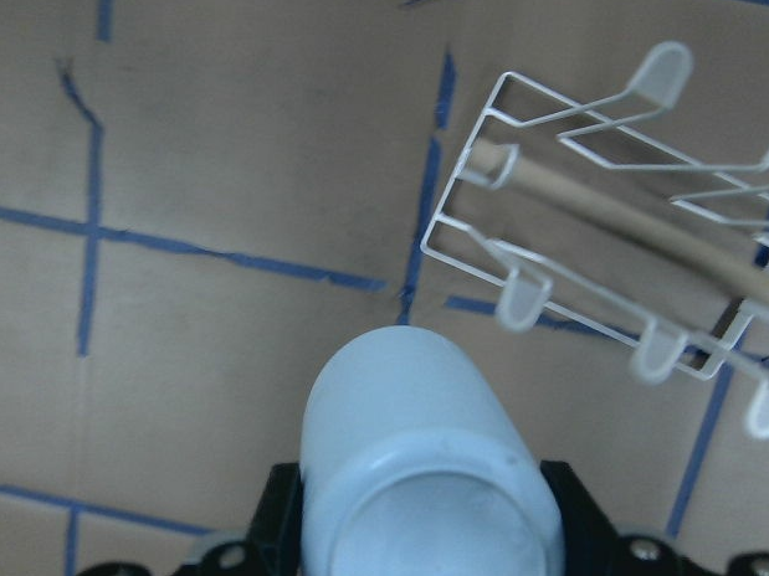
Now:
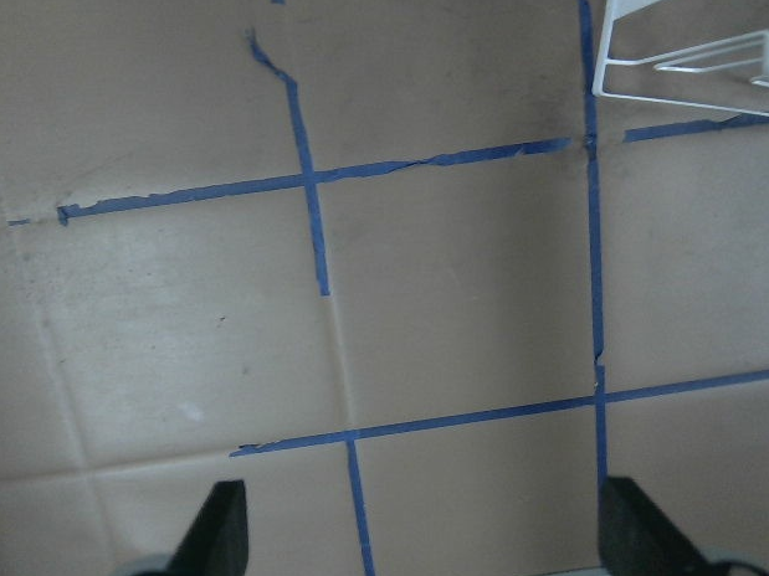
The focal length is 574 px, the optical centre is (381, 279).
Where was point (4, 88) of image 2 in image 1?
out of view
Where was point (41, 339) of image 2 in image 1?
out of view
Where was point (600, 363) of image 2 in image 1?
hidden
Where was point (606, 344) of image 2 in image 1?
hidden
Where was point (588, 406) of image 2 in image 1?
hidden
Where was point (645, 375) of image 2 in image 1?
hidden
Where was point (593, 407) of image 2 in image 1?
hidden
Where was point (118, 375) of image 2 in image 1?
out of view
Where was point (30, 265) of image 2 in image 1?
out of view
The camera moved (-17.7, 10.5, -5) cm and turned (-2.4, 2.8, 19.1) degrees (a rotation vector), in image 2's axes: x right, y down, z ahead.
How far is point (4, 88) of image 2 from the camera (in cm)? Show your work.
Match in image 1: out of view, so can't triangulate
Depth by eye ≈ 44.5 cm
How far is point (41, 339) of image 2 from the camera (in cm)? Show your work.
Match in image 1: out of view, so can't triangulate
Depth by eye ≈ 49.6 cm
